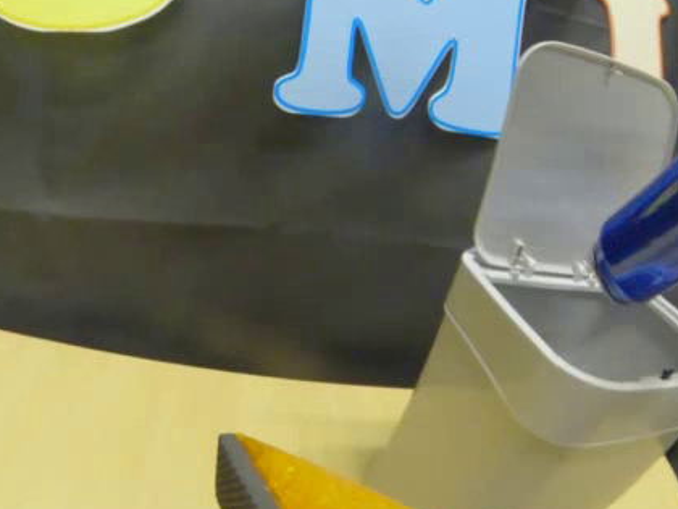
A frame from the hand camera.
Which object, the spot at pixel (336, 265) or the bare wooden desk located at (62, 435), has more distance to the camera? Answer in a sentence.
In terms of distance to the camera, between the spot at pixel (336, 265) and the bare wooden desk located at (62, 435) the larger belongs to the spot at pixel (336, 265).
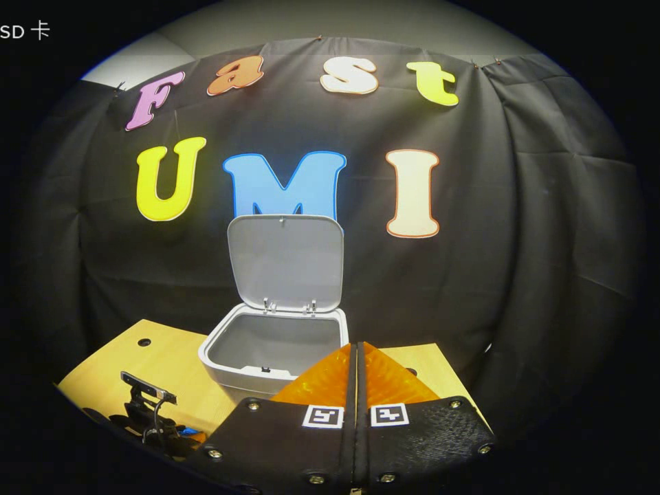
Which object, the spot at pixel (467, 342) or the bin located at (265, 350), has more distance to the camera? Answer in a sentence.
In terms of distance to the camera, between the spot at pixel (467, 342) and the bin located at (265, 350) the larger belongs to the spot at pixel (467, 342).
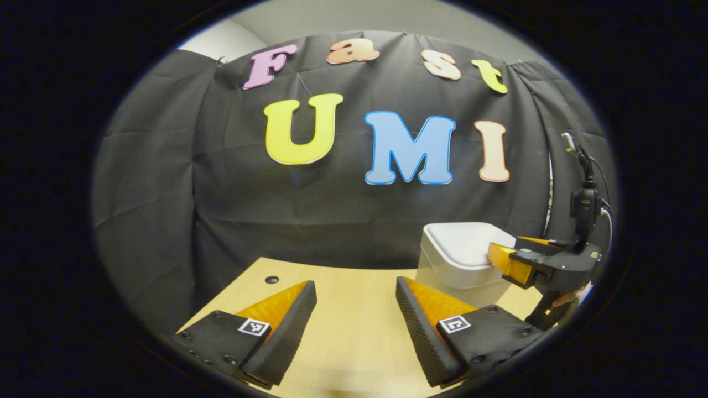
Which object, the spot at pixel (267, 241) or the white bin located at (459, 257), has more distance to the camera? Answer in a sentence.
In terms of distance to the camera, between the spot at pixel (267, 241) and the white bin located at (459, 257) the larger belongs to the spot at pixel (267, 241).
